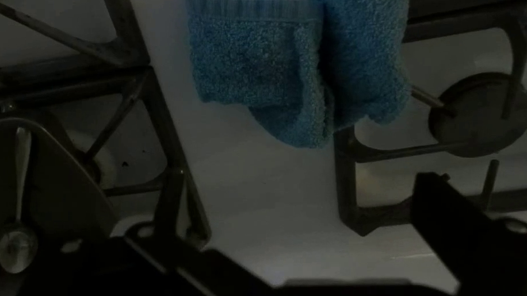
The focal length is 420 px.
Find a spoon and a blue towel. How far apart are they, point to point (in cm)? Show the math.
Spoon: at (16, 247), depth ~ 43.9 cm
Blue towel: at (295, 39), depth ~ 27.7 cm
Offset in the image plane ~ 31.8 cm
Depth offset = 43.9 - 27.7 = 16.2 cm
Straight-line distance = sqrt(offset in the image plane**2 + depth offset**2) = sqrt(31.8**2 + 16.2**2) = 35.7 cm
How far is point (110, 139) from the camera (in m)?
0.422
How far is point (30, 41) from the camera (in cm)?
34.4
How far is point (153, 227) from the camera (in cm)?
11.7
